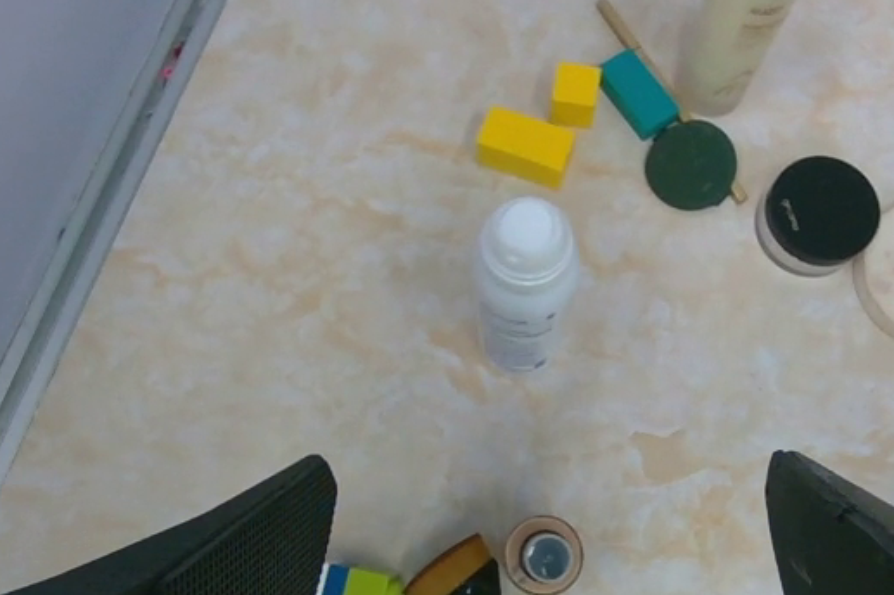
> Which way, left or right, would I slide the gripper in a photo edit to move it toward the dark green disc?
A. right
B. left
A
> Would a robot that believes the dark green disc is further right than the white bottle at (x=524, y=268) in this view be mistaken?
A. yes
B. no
B
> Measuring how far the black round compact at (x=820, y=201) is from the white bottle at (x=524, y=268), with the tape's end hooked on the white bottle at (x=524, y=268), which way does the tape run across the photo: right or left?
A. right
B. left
A
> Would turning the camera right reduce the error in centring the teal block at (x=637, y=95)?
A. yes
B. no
A
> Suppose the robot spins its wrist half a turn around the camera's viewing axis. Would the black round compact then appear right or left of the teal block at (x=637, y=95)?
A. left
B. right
A
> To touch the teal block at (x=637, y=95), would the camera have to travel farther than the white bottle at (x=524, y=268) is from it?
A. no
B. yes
B
